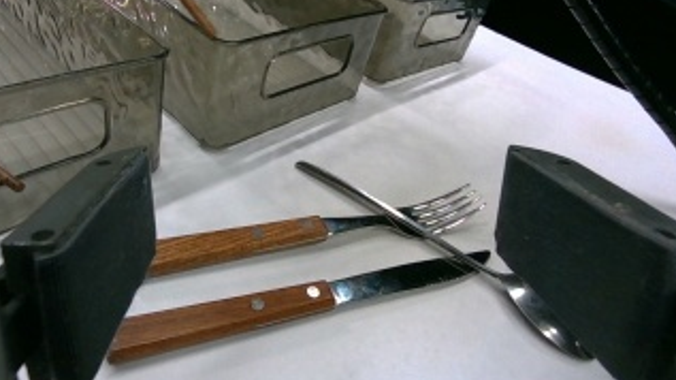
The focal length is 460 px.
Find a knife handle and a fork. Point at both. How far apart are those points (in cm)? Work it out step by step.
Knife handle: at (152, 334), depth ≈ 18.3 cm
Fork: at (201, 250), depth ≈ 21.7 cm
Offset in the image plane ≈ 2.8 cm
Depth offset = 21.7 − 18.3 = 3.4 cm
Distance = √(offset in the image plane² + depth offset²) = √(2.8² + 3.4²) = 4.4 cm
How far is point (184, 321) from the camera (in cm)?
18.9
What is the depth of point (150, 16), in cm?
28.3
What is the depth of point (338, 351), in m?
0.200
